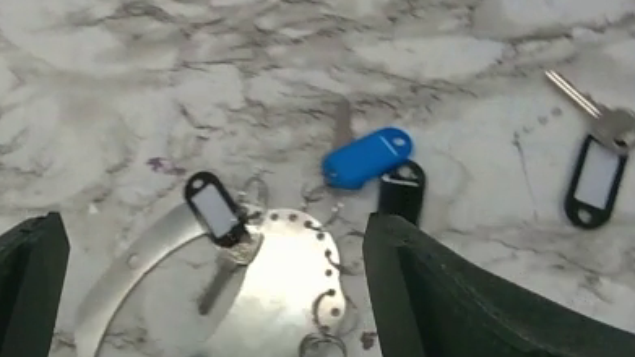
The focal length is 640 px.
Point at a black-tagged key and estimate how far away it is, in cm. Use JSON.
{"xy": [596, 179], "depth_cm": 29.2}
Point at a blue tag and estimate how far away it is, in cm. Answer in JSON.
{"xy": [372, 154], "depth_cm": 32.1}
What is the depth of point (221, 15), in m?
0.387
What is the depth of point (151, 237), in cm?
35.7
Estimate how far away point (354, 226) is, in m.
0.325
